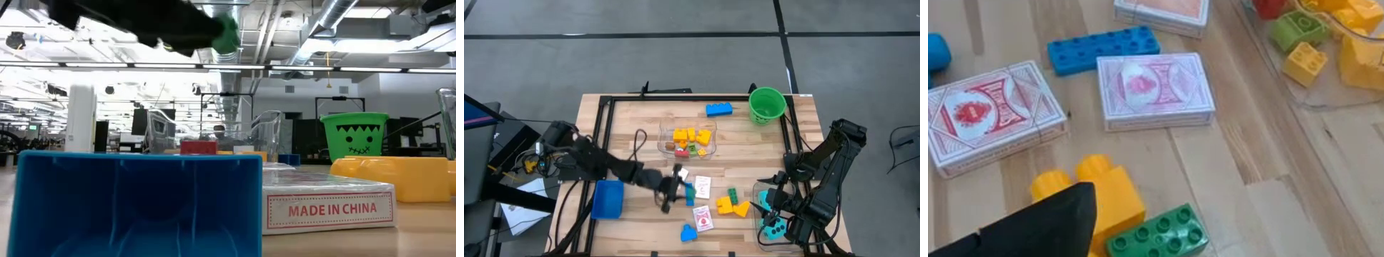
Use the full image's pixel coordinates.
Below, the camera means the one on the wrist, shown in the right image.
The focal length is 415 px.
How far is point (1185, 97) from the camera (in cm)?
35.1
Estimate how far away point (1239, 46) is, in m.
0.427
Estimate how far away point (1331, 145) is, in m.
0.382
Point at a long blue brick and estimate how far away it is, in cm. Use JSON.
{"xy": [1106, 50], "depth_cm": 37.1}
